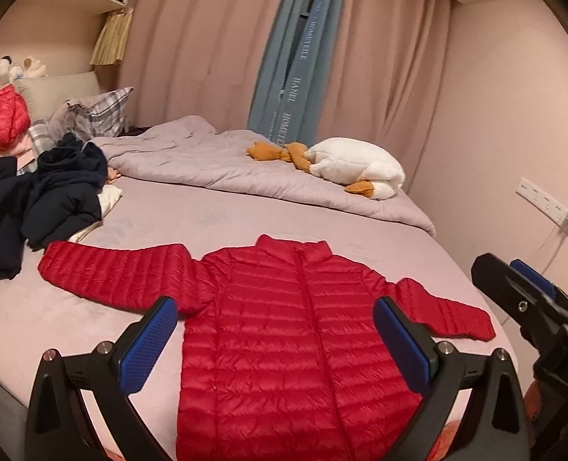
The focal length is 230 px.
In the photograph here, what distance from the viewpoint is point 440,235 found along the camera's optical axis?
1309mm

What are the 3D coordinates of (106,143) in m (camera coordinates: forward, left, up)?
(0.708, 0.722, 0.359)

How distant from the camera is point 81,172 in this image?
47.9 cm

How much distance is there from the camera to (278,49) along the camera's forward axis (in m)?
1.11

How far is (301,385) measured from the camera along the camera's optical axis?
27.1 cm

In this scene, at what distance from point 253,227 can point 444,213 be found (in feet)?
4.33

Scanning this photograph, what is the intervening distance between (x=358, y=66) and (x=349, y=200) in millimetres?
1021

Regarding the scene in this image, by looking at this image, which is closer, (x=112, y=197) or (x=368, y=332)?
(x=368, y=332)

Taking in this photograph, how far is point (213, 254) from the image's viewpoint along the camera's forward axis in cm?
44.6

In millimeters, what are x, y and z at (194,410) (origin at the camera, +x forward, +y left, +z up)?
(211, 108, -223)

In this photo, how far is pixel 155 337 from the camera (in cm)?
8.0

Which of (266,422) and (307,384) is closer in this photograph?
(266,422)

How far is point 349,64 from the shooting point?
1.19 m

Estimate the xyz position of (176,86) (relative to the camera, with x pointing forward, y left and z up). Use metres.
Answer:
(1.173, 0.678, 0.927)

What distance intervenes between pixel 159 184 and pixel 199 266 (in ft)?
1.72

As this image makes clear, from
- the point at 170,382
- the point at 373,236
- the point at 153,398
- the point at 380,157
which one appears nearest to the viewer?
the point at 153,398

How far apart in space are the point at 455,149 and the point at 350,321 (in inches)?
58.83

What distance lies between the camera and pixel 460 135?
1143 millimetres

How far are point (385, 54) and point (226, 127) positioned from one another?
3.974 feet

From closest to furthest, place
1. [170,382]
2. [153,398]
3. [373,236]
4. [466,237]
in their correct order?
1. [153,398]
2. [170,382]
3. [373,236]
4. [466,237]

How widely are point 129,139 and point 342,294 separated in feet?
3.56

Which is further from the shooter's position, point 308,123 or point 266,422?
point 308,123

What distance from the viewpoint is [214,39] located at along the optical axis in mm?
1038
